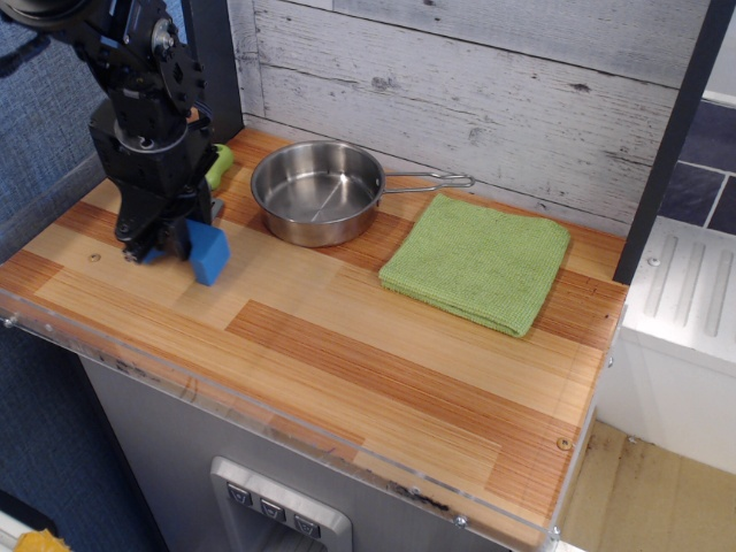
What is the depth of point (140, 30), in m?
0.32
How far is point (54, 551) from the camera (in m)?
0.25
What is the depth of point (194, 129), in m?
0.46
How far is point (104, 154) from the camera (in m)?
0.42
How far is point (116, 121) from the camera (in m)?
0.40
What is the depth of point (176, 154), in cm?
41.6
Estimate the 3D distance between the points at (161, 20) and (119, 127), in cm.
7.9
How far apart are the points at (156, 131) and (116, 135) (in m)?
0.03
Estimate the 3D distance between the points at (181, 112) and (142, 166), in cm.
4.6
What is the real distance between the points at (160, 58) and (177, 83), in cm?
2.7
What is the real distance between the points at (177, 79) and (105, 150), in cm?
7.6
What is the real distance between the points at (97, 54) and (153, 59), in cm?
2.6
